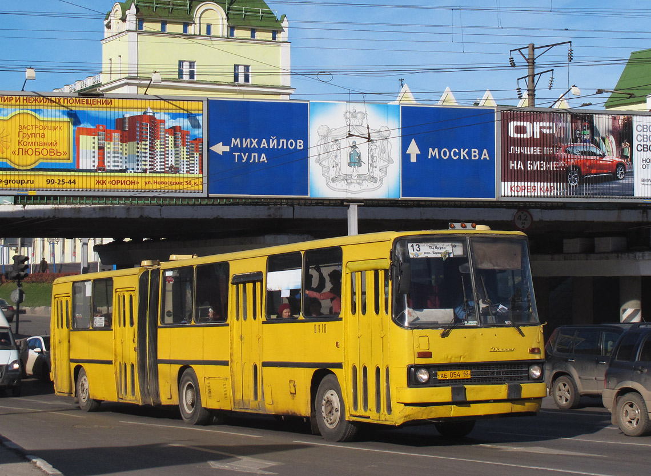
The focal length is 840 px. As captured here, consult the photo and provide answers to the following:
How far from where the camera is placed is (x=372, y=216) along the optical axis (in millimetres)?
32969

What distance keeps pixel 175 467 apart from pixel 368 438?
138 inches

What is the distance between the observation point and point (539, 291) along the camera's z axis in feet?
131

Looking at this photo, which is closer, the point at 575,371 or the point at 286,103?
the point at 575,371

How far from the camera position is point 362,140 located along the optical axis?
105 feet

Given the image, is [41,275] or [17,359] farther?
[41,275]

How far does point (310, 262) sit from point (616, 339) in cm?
816

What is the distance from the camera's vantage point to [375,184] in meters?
32.2

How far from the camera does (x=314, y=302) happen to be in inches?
484

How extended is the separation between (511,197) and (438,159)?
3.42 meters

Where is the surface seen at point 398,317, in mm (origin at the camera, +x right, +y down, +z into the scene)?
(918, 1001, 10562)

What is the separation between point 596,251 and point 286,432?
24323 mm

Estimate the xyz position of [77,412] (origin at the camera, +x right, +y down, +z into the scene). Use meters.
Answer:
(-5.67, 3.99, 19.19)

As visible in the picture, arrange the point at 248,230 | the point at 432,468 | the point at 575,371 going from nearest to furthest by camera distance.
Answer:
the point at 432,468 → the point at 575,371 → the point at 248,230

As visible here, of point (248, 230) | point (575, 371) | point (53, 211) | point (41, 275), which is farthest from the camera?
point (41, 275)

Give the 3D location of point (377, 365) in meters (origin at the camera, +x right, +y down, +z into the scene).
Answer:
(0.67, 1.65, 10.87)

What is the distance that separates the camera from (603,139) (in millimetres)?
34656

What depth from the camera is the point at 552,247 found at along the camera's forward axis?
45.3m

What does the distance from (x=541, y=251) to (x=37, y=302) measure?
4461cm

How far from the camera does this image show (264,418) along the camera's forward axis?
17578mm

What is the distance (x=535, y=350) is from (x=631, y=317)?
83.6 feet

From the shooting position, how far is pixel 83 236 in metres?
40.5
